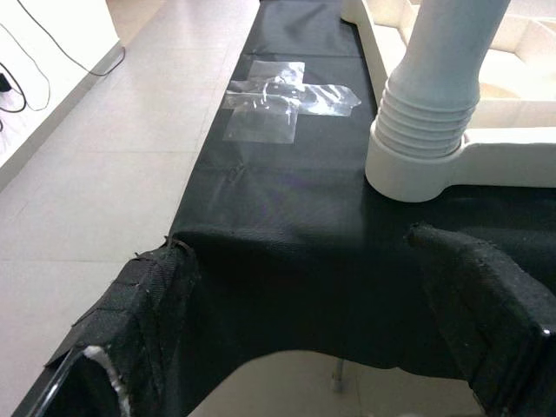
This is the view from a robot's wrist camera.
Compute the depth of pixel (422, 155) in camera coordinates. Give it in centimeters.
About 18.6 centimetres
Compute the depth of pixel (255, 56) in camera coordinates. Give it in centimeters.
About 36.6 centimetres
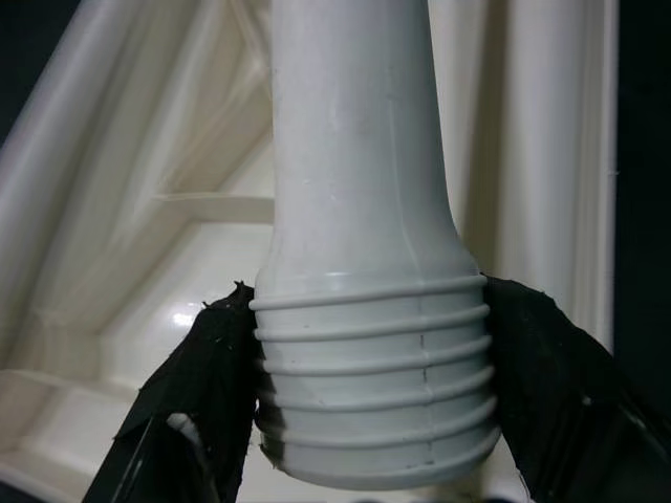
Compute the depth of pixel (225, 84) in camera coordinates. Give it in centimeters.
About 23.9 centimetres
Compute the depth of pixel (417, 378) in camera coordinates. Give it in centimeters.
About 7.1 centimetres
